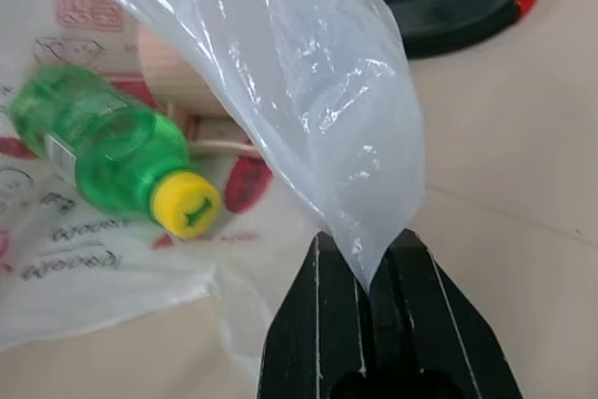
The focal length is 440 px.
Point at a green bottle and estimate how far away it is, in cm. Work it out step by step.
Pixel: (108, 142)
Edges: (88, 201), (146, 106)
Apparent size = √((146 − 88)² + (201 − 106)²) = 111 px
True size ≈ 5.2 cm
Depth = focal length × true size ÷ apparent size = 440 × 5.2 ÷ 111 = 20.6 cm
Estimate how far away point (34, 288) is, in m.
0.214
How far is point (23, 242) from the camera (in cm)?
23.2
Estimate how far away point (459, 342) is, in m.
0.061
